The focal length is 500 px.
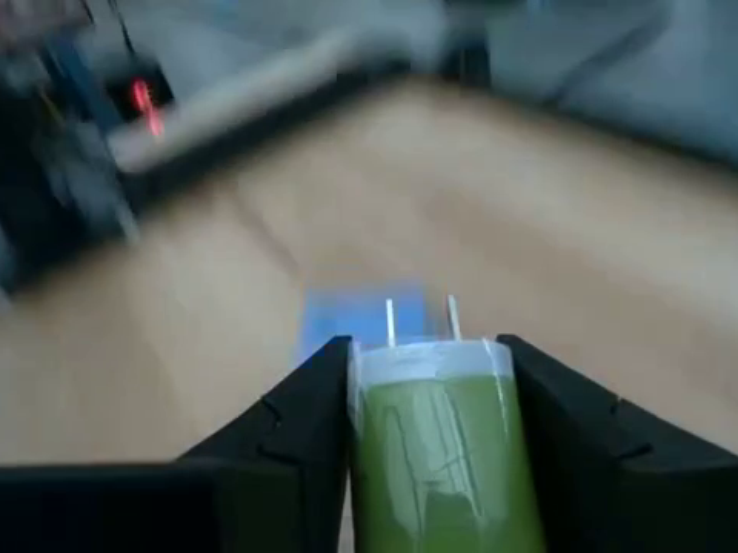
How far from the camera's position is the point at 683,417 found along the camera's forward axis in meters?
0.213

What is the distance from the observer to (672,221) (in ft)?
0.976

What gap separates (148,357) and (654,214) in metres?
0.330

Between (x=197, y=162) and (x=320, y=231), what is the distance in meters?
0.171

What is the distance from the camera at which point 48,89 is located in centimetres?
36.8

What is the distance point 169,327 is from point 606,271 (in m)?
0.274

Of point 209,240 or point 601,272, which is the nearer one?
point 601,272

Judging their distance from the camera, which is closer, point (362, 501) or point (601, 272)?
point (362, 501)

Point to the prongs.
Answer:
(391, 324)

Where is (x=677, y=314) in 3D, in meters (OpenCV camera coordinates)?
(0.159, 0.019, 0.250)

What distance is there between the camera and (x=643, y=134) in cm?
35.6

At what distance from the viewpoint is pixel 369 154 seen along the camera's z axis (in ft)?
1.437

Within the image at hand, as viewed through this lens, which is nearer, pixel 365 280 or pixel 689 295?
pixel 689 295

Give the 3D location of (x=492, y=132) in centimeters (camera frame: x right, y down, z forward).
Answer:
(10.5, -12.1, 41.8)

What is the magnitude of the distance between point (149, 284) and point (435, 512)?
1.140 ft

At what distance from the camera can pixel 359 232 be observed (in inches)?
14.18

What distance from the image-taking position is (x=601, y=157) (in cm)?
36.0

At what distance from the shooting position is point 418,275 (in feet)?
1.032
